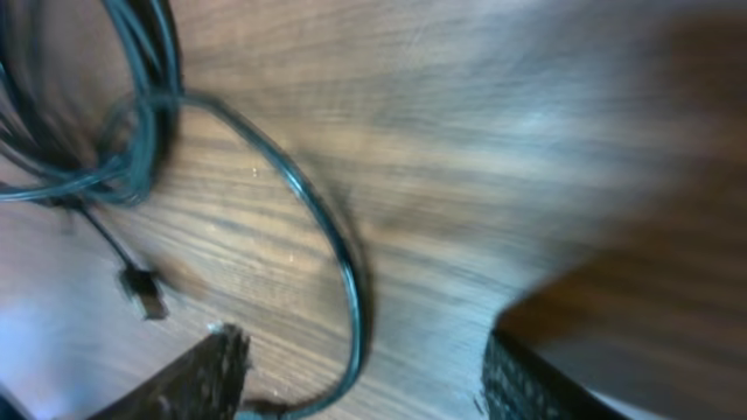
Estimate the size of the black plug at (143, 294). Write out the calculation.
Physical size ≈ 2.4 cm
Opposite edges: (134, 267), (151, 318)
Apparent size = √((151 - 134)² + (318 - 267)²) = 54 px
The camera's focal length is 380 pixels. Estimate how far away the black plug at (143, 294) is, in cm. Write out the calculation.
Depth = focal length × physical size / apparent size = 380 × 2.4 / 54 = 16.9 cm
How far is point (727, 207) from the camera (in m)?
0.065
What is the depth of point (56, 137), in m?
0.174
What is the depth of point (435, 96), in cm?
8.3
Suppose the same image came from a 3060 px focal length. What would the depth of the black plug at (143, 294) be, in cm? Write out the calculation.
Depth = focal length × physical size / apparent size = 3060 × 2.4 / 54 = 136.0 cm
